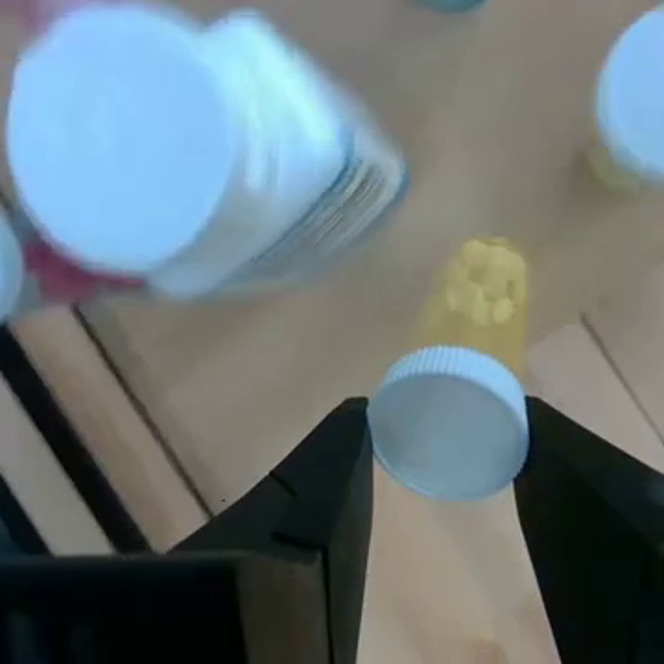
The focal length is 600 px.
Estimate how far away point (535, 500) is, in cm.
9.1
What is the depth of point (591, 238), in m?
0.151
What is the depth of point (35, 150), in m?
0.090
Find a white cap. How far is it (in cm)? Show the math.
Pixel: (449, 425)
Endpoints: (369, 423), (526, 423)
Apparent size = 526 - 369 = 157 px
Physical size: about 2.4 cm
Distance from the camera = focal length * physical size / apparent size = 600 * 2.4 / 157 = 9.2 cm
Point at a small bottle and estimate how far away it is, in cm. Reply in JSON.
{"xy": [207, 166], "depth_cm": 8.6}
